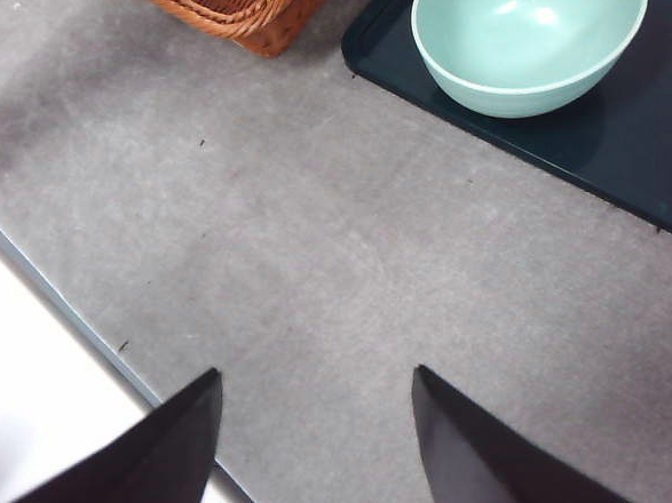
Gripper needs to go left or right to reach the brown wicker basket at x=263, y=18? left
How far forward is the brown wicker basket, measured from the fingertips along where the gripper points in mm? Leave out the unit. 261
Compute the lateral displacement of the dark tray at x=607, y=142 from the center of the fingertips. In mm, please. Leave out the unit. Count right as positive. 169
Which way is the teal bowl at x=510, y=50, left or right of the gripper jaws? right
how far ahead along the gripper direction is the teal bowl
In mm, please. Leave out the unit. 259
Homework: in the wrist camera image, how far above or below the gripper axis is the teal bowl in mm? Leave out the unit. Use signs: + is up. 77
Determine the axial distance between the fingertips and the dark tray. In mm, please. Leave out the unit. 200
